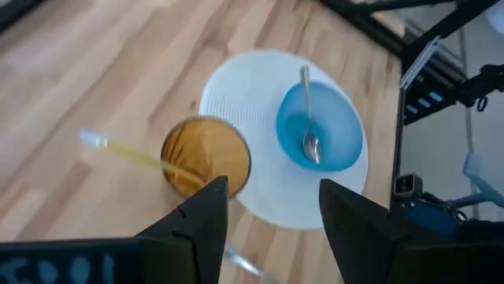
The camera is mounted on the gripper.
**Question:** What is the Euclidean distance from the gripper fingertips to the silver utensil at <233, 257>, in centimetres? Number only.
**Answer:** 30.5

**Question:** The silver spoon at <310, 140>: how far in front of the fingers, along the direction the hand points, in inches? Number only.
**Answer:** 14.3

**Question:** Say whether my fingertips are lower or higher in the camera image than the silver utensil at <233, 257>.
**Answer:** higher

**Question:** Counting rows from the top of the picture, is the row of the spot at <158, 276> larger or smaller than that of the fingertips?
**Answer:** larger

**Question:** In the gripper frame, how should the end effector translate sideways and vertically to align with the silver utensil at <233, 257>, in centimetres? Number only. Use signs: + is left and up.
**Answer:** (4.1, -22.8)

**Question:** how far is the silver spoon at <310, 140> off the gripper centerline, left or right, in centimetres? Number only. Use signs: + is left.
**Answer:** -9.6

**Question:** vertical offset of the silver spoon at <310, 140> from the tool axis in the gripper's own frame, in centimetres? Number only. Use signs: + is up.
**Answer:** -10.5

